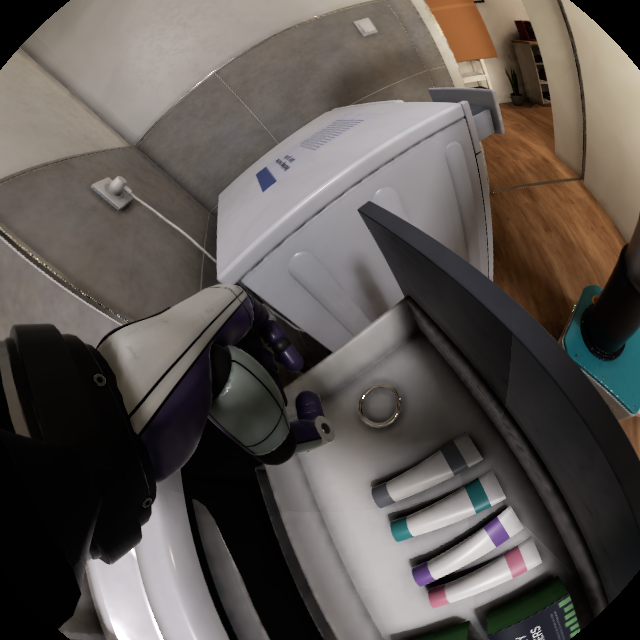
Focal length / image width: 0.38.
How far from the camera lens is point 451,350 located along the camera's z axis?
239 mm

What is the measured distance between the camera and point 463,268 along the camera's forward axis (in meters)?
0.14

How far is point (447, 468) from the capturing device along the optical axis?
0.23 metres

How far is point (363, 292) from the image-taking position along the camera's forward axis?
45.4cm

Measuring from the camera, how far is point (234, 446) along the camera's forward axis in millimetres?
450

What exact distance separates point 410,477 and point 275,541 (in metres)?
0.65

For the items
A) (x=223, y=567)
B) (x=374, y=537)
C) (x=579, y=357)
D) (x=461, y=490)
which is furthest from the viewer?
(x=579, y=357)

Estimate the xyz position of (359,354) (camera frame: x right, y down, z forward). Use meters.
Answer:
(0.056, 0.049, 0.339)

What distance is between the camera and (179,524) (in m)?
0.09

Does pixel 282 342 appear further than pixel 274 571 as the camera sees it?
No

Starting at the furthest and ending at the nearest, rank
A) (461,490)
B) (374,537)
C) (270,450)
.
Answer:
(374,537) → (461,490) → (270,450)

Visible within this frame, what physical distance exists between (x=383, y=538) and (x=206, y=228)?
0.87 meters

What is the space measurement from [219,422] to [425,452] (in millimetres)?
288

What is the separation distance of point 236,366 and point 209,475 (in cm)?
68.5

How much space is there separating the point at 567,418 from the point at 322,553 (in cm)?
32.4

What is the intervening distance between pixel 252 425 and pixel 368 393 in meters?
0.29

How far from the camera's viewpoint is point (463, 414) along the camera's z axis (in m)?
0.26

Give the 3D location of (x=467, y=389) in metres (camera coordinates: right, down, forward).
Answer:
(0.195, 0.092, 0.274)

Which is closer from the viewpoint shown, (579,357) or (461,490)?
(461,490)

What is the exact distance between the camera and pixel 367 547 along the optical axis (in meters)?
0.23

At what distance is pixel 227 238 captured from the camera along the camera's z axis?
395 millimetres

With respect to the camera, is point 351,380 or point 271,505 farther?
point 271,505

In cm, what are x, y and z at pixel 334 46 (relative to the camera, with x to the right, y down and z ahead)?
(5.4, -101.4, 49.2)
